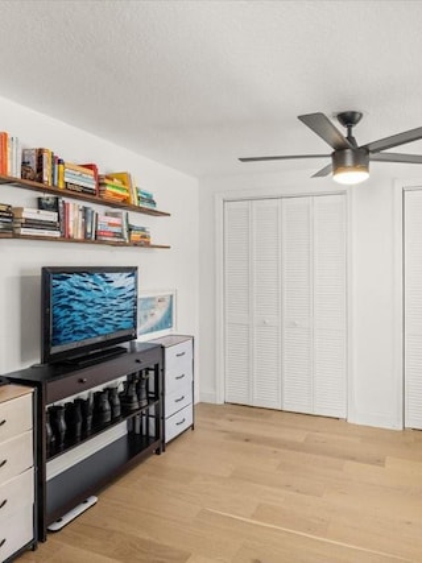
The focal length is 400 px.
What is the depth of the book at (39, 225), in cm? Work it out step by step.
Endpoints: (13, 222), (59, 226)
Physical span ≈ 27.2 cm
Span in the image = √((59 - 13)² + (226 - 222)²) = 46 px
Distance from the camera = focal length · physical span / span in the image = 400 · 27.2 / 46 = 236.5 cm
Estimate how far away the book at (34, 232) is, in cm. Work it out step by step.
Endpoints: (13, 231), (60, 233)
Physical span ≈ 27.7 cm
Span in the image = √((60 - 13)² + (233 - 231)²) = 47 px
Distance from the camera = focal length · physical span / span in the image = 400 · 27.7 / 47 = 235.7 cm
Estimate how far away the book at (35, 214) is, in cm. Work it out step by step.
Endpoints: (12, 212), (58, 216)
Physical span ≈ 26.8 cm
Span in the image = √((58 - 12)² + (216 - 212)²) = 46 px
Distance from the camera = focal length · physical span / span in the image = 400 · 26.8 / 46 = 233.0 cm
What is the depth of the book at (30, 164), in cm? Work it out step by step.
Endpoints: (30, 148), (29, 180)
Physical span ≈ 19.3 cm
Span in the image = √((30 - 29)² + (180 - 148)²) = 32 px
Distance from the camera = focal length · physical span / span in the image = 400 · 19.3 / 32 = 241.2 cm
